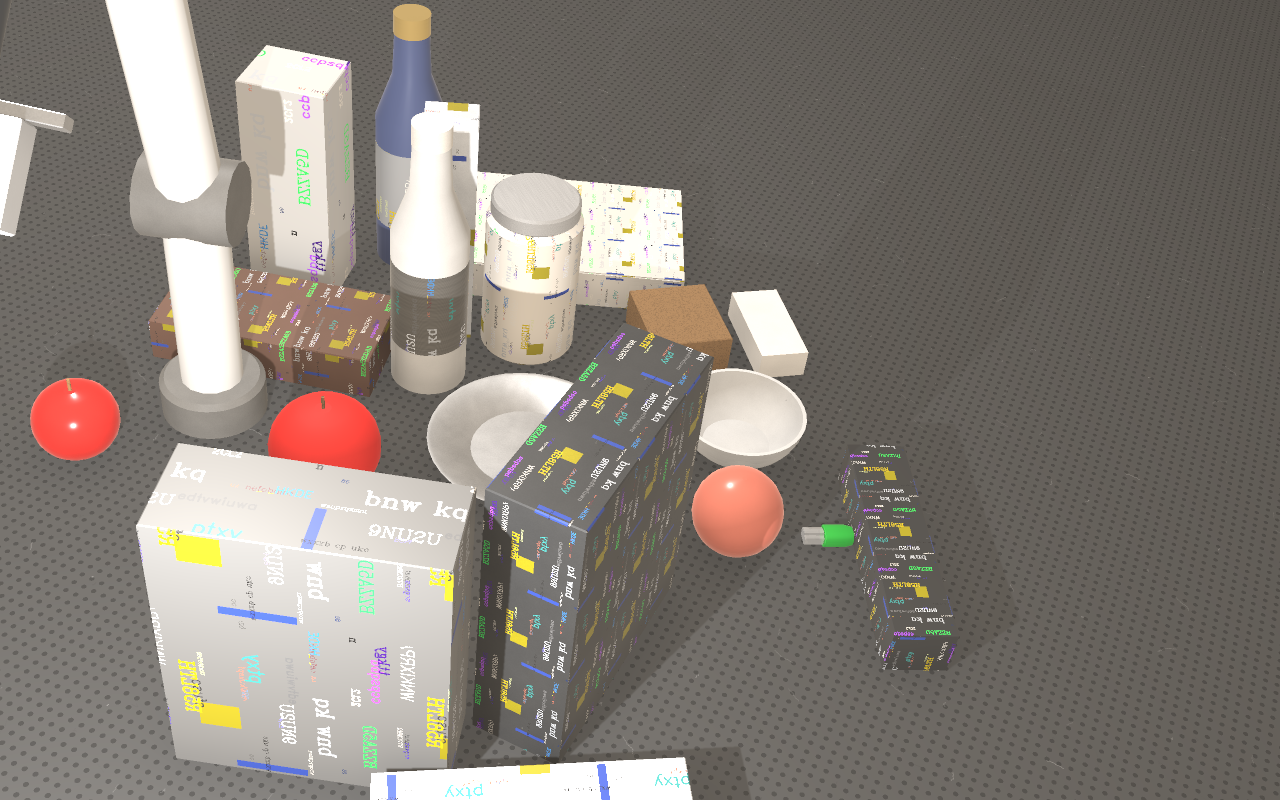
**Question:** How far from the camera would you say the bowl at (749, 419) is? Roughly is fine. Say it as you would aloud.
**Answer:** one hundred seventeen centimetres

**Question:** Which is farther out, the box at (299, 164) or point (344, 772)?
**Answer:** the box at (299, 164)

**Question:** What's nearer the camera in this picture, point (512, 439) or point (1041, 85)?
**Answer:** point (512, 439)

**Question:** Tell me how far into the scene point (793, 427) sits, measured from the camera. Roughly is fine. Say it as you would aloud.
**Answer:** one hundred fourteen centimetres

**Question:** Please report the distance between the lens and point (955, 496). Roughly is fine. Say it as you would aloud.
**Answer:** one hundred thirteen centimetres

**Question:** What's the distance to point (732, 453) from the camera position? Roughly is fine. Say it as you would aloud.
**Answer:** one hundred nine centimetres

